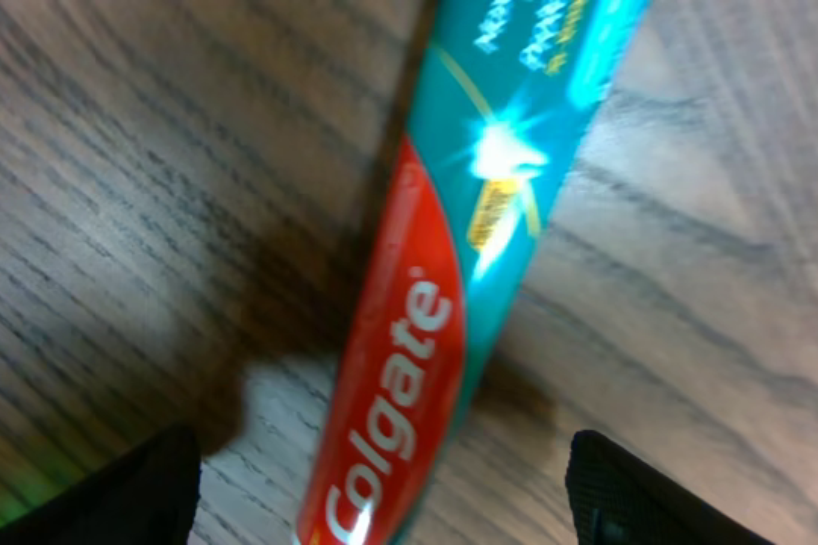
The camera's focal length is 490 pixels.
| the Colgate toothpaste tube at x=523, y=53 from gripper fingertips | 7.3 cm |
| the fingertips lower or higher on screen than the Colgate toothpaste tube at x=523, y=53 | lower |
